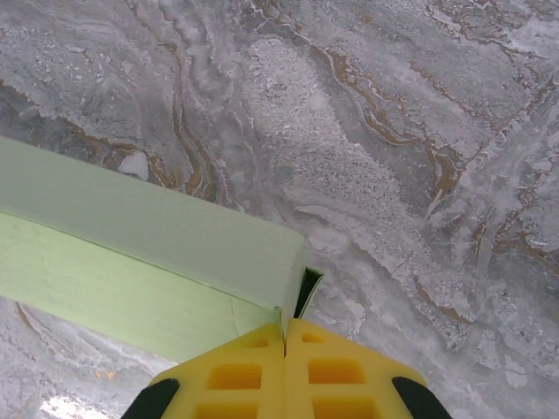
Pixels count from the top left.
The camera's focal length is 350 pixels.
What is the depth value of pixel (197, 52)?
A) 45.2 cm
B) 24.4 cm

B

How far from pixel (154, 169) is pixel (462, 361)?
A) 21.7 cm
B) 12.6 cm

A

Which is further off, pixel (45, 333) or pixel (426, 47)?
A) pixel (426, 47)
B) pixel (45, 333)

A

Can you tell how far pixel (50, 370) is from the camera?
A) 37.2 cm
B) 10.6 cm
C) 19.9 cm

C

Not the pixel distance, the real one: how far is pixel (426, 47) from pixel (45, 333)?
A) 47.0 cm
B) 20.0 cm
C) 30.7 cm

C

